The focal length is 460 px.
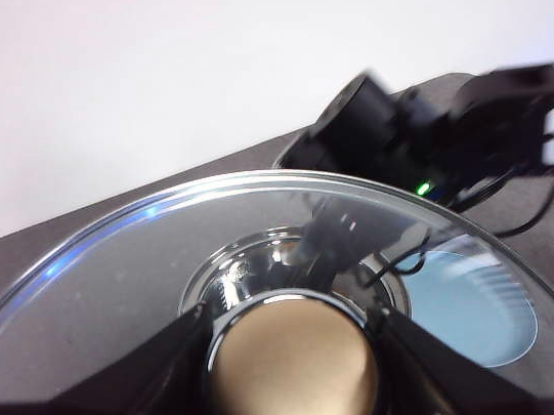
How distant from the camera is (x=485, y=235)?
0.180m

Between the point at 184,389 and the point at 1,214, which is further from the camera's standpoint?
the point at 1,214

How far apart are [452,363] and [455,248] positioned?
10.8 cm

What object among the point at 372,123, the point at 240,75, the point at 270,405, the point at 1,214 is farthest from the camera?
the point at 240,75

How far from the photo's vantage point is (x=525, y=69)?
31.2 cm

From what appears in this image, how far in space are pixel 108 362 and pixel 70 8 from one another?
2.206ft

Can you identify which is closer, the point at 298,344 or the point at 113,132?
the point at 298,344

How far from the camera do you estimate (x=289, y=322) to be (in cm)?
10.4

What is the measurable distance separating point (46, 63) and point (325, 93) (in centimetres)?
54.9

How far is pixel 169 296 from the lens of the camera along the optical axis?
181 millimetres

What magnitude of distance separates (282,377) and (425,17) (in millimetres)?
1121

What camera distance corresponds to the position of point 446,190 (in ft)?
1.140

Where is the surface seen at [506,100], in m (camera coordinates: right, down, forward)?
(0.146, -0.068, 0.295)

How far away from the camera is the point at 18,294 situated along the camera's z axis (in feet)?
0.542

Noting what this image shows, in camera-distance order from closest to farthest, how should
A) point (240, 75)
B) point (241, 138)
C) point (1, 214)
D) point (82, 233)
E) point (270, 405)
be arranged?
point (270, 405) < point (82, 233) < point (1, 214) < point (240, 75) < point (241, 138)

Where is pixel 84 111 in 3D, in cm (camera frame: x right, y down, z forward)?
(-31.5, -15.8, 78.0)

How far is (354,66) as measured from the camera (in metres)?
1.030

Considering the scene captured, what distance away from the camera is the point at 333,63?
99.4cm

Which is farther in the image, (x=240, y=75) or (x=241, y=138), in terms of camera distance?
(x=241, y=138)

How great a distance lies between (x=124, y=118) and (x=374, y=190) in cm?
71.4

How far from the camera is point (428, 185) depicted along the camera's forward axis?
1.135ft

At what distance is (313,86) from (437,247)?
0.851 m

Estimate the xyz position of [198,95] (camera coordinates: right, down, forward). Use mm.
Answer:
(-145, -206, 871)
